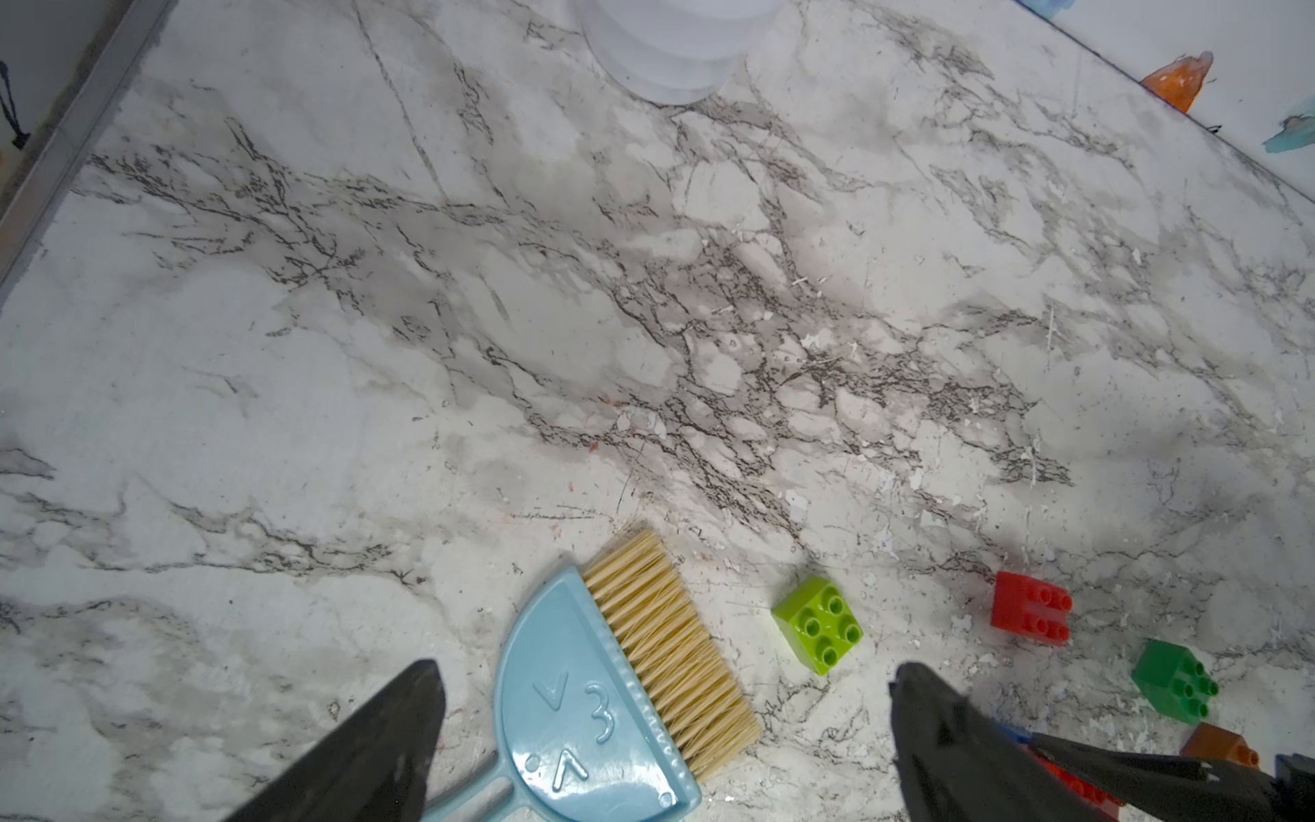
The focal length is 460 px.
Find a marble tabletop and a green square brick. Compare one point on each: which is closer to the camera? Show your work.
Marble tabletop: at (357, 357), depth ~ 21.3 cm
Green square brick: at (1173, 680), depth ~ 28.8 cm
Comparison: 21.3 < 28.8
Closer: marble tabletop
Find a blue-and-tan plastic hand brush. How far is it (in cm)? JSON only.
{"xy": [569, 704], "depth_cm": 21.2}
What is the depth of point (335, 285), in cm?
21.4
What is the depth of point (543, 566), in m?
0.221
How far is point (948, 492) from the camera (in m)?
0.283
